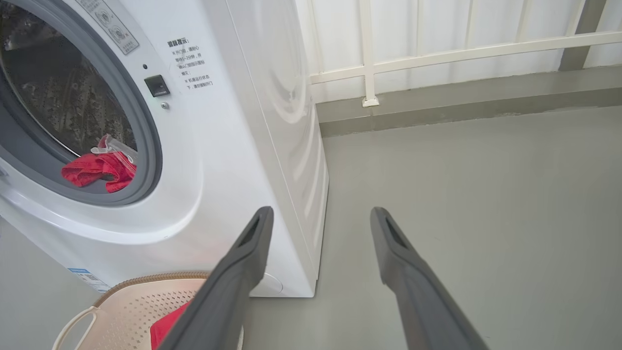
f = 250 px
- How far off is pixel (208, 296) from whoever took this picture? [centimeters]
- 6.4 cm.
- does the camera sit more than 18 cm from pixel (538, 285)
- Yes.
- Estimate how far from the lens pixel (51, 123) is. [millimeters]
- 478 mm.
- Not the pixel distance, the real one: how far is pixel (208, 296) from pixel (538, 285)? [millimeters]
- 636 mm.
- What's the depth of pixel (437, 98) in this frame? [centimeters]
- 109.3 cm.
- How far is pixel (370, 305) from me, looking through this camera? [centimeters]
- 48.5 cm.
